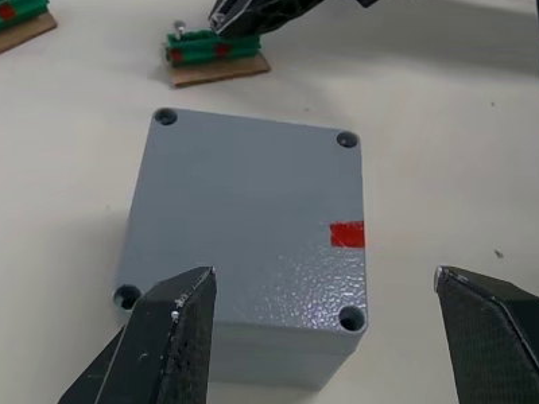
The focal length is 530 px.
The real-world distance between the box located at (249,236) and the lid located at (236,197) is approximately 0.014 meters.
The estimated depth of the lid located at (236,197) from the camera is 0.166 meters.
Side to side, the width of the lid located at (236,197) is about 0.071 meters.
